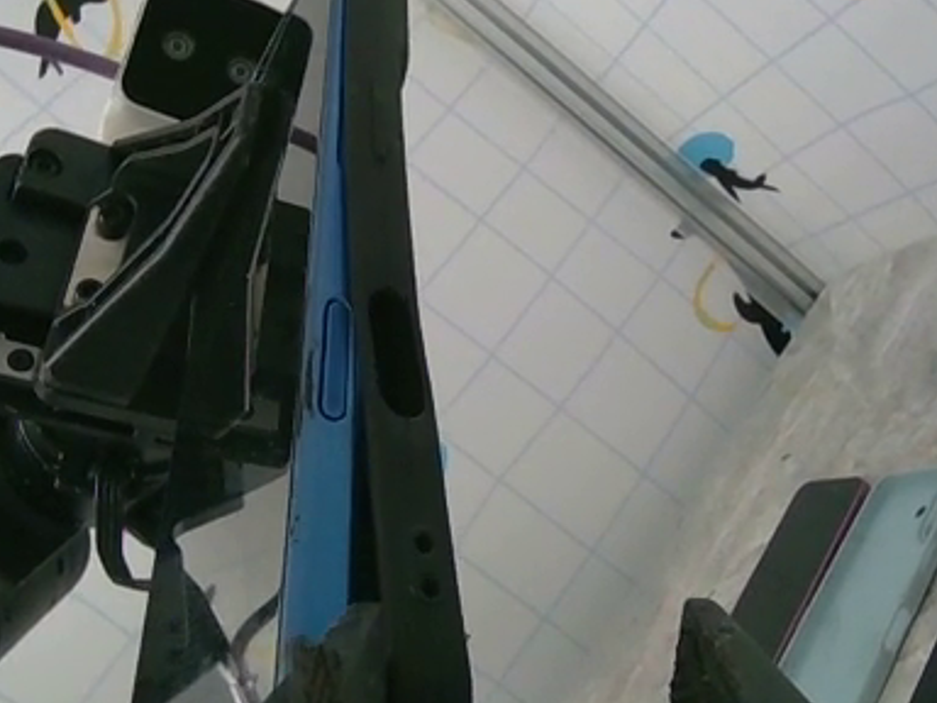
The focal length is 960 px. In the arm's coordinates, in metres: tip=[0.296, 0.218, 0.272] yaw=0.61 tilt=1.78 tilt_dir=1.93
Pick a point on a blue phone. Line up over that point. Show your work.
Blue phone: pixel (320, 523)
Where the gripper would land: below the picture
Offset right in the picture ≈ -0.008 m
Offset up in the picture ≈ 0.011 m
Picture right, in the arm's axes = (cos(yaw), sin(yaw)) = (cos(0.61), sin(0.61)) = (0.820, 0.573)
Picture up, in the arm's axes = (-sin(yaw), cos(yaw)) = (-0.573, 0.820)
Move = offset right × picture right + offset up × picture up = -0.008 × (0.820, 0.573) + 0.011 × (-0.573, 0.820) = (-0.013, 0.004) m
Target = tip + move = (0.296, 0.218) + (-0.013, 0.004) = (0.283, 0.222) m
Length of the move = √((-0.013)² + 0.004²) = 0.014 m
Already lined up (within 0.02 m)? 0.014 < 0.02, so yes
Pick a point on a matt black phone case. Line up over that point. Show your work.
Matt black phone case: pixel (411, 547)
Where the gripper would land: below the picture
Offset right in the picture ≈ -0.003 m
Offset up in the picture ≈ 0.011 m
Picture right, in the arm's axes = (cos(yaw), sin(yaw)) = (cos(0.61), sin(0.61)) = (0.820, 0.573)
Picture up, in the arm's axes = (-sin(yaw), cos(yaw)) = (-0.573, 0.820)
Move = offset right × picture right + offset up × picture up = -0.003 × (0.820, 0.573) + 0.011 × (-0.573, 0.820) = (-0.009, 0.007) m
Target = tip + move = (0.296, 0.218) + (-0.009, 0.007) = (0.287, 0.225) m
Length of the move = √((-0.009)² + 0.007²) = 0.011 m
Already lined up (within 0.02 m)? 0.011 < 0.02, so yes
